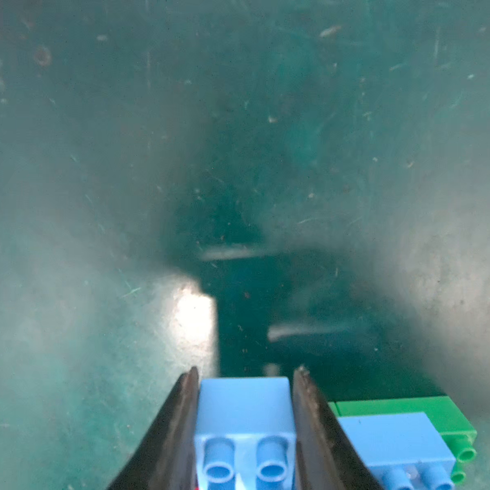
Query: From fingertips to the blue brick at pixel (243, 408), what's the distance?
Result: 0.3 inches
